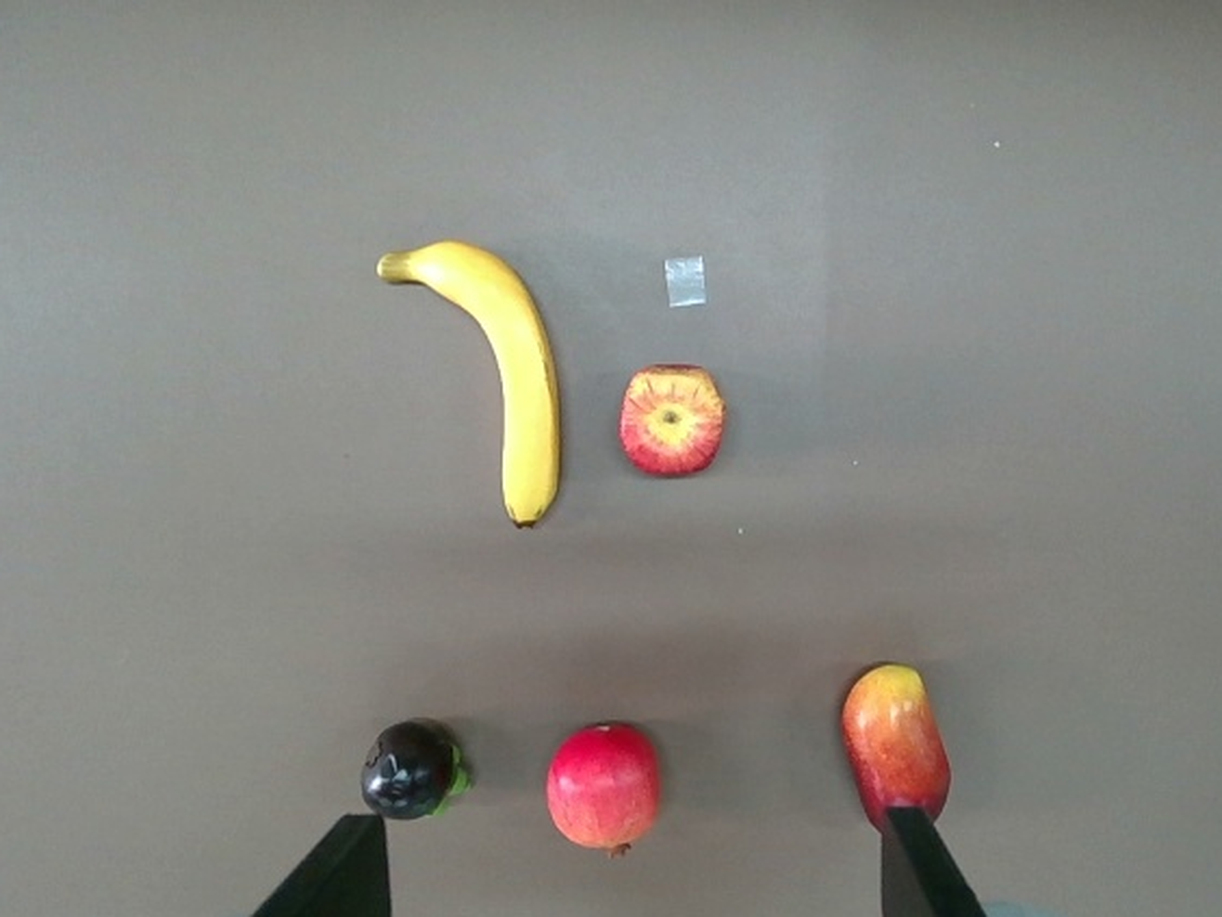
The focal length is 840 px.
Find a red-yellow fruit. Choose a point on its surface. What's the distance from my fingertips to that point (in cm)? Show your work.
Where the fingertips would meet: pixel (640, 829), depth ≈ 16.4 cm
Red-yellow fruit: pixel (891, 735), depth ≈ 54.1 cm
Ahead = object depth − fingertip depth = 54.1 − 16.4 = 37.7 cm
Right of the fingertips ≈ 13.8 cm
Down from the fingertips ≈ 8.2 cm
Straight-line distance = √(ahead² + right² + down²) = √(37.7² + 13.8² + 8.2²) = 41.0 cm
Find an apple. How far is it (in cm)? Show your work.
Position in the image: (674, 406)
Edge pixels: (672, 365), (672, 475)
Apparent span = 475 − 365 = 110 px
Physical span ≈ 6.7 cm
Distance from the camera = focal length × physical span / apparent span = 840 × 6.7 / 110 = 51.2 cm
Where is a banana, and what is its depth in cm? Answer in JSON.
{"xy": [462, 274], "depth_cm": 51.3}
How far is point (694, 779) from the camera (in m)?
0.602
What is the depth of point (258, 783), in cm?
59.8
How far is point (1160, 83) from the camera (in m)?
0.526
